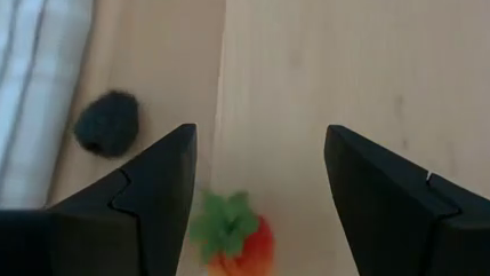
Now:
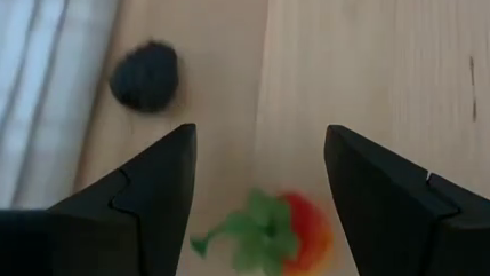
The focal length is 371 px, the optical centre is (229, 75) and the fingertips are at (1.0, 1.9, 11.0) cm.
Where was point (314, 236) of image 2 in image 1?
[262, 247]
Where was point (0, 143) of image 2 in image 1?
out of view
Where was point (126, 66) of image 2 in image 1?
[89, 115]
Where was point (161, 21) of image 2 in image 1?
[122, 74]
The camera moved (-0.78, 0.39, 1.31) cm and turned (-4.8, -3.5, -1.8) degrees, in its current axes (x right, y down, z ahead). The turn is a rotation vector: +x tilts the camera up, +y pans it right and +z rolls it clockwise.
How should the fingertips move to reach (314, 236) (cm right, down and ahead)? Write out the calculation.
In image 1: (262, 247)
Lens distortion: small
Corrected for the turn = (262, 247) rotated by (4.8, 3.5, 1.8) degrees = (279, 213)
Disparity in x = 279 − 314 = -35 px
Pixels from centre = 279 − 229 = 50 px
Depth = (focal length × move right − pixels from centre × move ahead) / disparity = (371 × (-0.78) − 50 × 1.31) / (-35) = (-289.38 − 65.5) / (-35) = -354.88 / (-35) = 10.1 cm
Right of the camera = (x − centre x) × depth / focal length = (314 − 229) × 10.1 / 371 = 2.3 cm
Down from the camera = (y − centre y) × depth / focal length = (236 − 75) × 10.1 / 371 = 4.4 cm
Offset = (right, down, depth) − fingertips = (2.3, 4.4, 10.1) − (1.0, 1.9, 11.0) = (1.3, 2.5, -0.9) cm
Would the fingertips close on that exact spot? no
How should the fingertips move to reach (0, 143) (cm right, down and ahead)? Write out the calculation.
In image 1: out of view, so can't triangulate
Depth by eye ≈ 10.8 cm
Right of the camera = (x − centre x) × depth / focal length = (0 − 229) × 10.8 / 371 = -6.7 cm
Down from the camera = (y − centre y) × depth / focal length = (143 − 75) × 10.8 / 371 = 2.0 cm
Offset = (right, down, depth) − fingertips = (-6.7, 2.0, 10.8) − (1.0, 1.9, 11.0) = (-7.7, 0.1, -0.2) cm
Would the fingertips close on that exact spot? no
